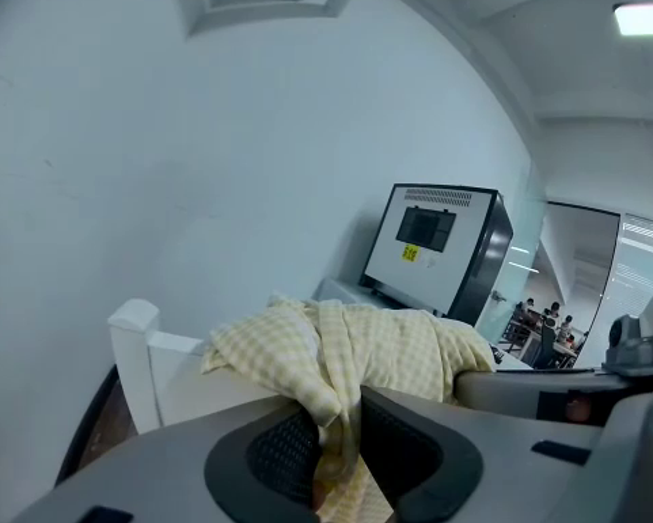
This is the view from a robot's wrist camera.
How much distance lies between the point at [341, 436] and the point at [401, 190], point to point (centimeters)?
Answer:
approximately 85.2 cm
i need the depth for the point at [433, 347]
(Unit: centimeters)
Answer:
approximately 11.3 cm
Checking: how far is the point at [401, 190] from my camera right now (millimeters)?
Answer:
approximately 785 mm
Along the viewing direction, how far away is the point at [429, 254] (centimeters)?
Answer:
approximately 63.0 cm
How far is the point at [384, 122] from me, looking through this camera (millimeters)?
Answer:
approximately 890 mm
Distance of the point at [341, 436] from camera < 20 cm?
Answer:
yes
